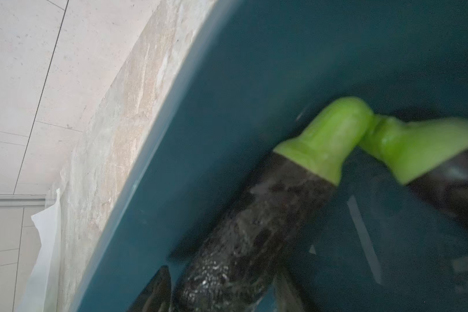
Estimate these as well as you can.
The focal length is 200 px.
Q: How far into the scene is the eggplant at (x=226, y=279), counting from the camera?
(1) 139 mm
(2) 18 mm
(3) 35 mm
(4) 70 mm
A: 4
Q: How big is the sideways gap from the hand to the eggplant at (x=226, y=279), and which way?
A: right 1 mm
